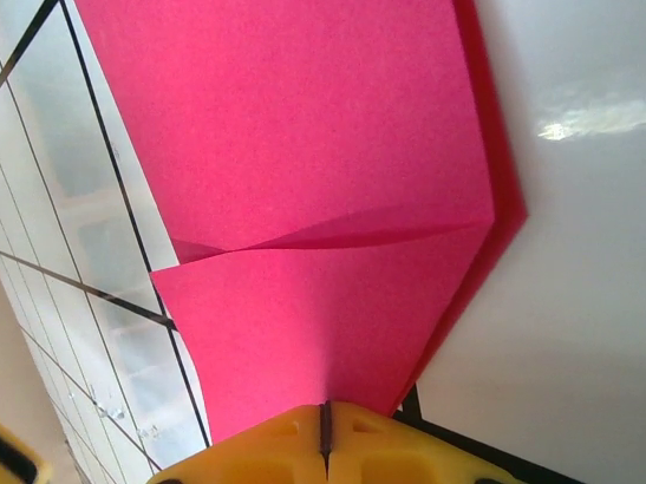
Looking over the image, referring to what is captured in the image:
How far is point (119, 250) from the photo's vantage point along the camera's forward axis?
163mm

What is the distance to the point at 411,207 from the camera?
0.062m

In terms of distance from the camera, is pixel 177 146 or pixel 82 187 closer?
pixel 177 146

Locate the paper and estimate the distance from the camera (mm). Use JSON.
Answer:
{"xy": [295, 146], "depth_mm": 75}

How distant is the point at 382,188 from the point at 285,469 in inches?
1.74

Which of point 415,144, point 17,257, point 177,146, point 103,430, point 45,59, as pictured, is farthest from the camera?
point 17,257

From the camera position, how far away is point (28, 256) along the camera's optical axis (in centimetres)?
32.2

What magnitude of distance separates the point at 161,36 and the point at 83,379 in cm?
30.3

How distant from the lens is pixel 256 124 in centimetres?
8.1

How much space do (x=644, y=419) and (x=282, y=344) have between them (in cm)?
6.4

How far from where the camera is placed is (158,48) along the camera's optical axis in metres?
0.096

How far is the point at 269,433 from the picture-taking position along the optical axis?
7.6 cm

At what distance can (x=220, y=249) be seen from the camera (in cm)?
10.5

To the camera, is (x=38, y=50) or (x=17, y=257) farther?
(x=17, y=257)

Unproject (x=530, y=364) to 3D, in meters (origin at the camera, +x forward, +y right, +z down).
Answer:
(0.057, 0.026, 0.015)

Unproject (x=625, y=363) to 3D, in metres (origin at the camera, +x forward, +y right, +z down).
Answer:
(0.049, 0.032, 0.013)

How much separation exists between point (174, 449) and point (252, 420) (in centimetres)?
10.2

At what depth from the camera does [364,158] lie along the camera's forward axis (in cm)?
6.5
